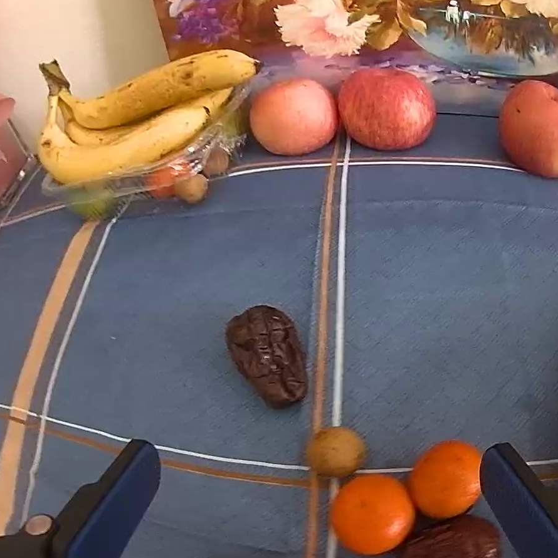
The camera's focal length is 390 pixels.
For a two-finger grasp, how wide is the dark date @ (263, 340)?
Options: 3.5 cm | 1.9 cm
3.5 cm
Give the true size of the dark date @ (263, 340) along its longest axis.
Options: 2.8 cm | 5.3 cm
5.3 cm
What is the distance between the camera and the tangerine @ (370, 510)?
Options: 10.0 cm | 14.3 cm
14.3 cm
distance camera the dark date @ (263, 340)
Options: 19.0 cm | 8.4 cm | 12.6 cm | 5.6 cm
19.0 cm
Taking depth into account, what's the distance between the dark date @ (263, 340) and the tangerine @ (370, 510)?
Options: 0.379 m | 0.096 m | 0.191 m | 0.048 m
0.096 m
